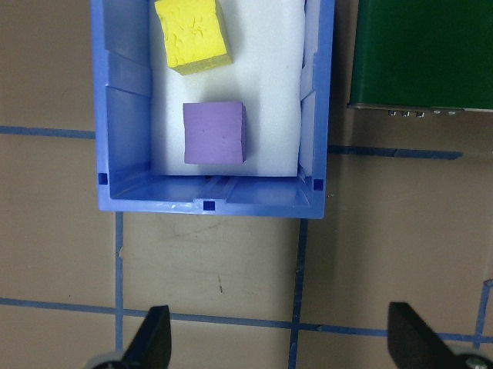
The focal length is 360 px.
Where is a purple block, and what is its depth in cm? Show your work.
Location: (214, 124)
Edge pixels: (214, 102), (214, 164)
Size in pixels = 164 − 102 = 62 px
Physical size ≈ 6.0 cm
Distance = focal length × physical size ÷ size in pixels = 360 × 6.0 ÷ 62 = 34.8 cm
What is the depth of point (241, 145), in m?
0.36
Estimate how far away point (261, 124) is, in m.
0.40
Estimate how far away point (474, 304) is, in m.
0.46
